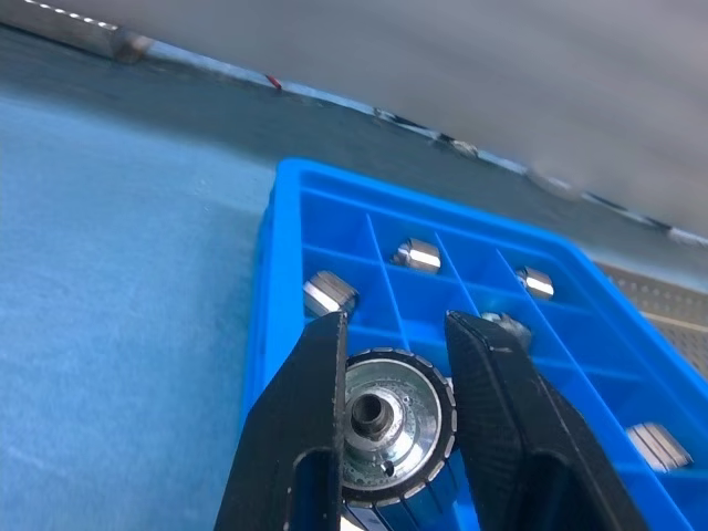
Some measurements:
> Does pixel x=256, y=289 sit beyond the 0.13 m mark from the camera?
Yes.
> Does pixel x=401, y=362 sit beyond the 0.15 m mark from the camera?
No.
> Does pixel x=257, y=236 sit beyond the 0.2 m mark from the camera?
Yes.
